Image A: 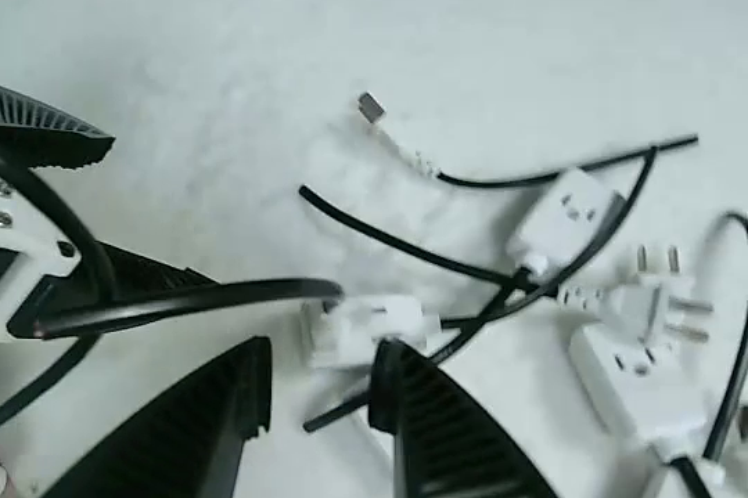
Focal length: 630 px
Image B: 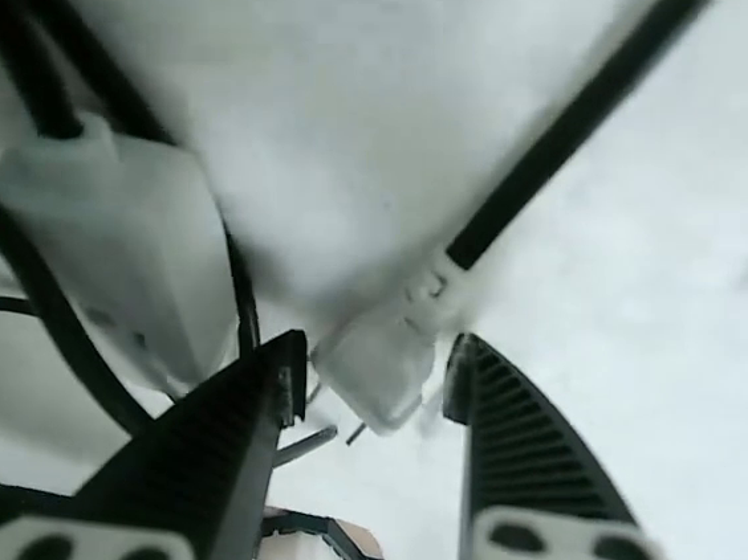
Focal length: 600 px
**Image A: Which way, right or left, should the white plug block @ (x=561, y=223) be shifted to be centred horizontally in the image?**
Left.

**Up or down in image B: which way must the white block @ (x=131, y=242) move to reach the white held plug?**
Down.

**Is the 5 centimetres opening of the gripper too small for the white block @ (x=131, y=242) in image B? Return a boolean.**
False

